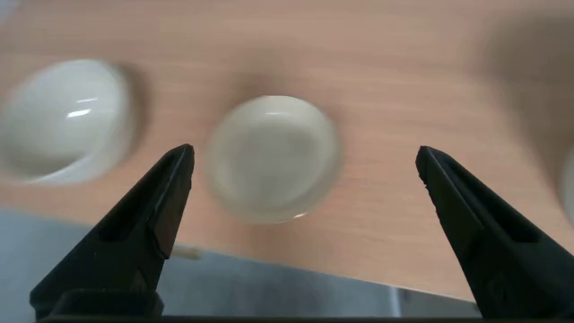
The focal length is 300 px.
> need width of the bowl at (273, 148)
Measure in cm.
15.2
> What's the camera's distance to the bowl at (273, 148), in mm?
353
